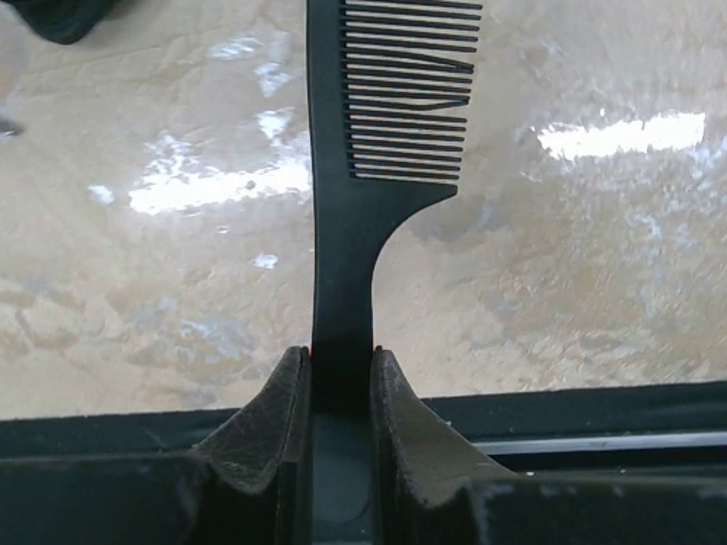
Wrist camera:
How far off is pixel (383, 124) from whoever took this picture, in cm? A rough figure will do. 13 centimetres, roughly.
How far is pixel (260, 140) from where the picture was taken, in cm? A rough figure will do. The depth is 21 centimetres.
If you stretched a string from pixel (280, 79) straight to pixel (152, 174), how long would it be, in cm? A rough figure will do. It's about 6 centimetres.
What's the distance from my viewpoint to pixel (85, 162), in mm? Maybe 219 millimetres.
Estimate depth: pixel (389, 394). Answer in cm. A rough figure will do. 11 centimetres from the camera.
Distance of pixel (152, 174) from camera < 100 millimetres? no
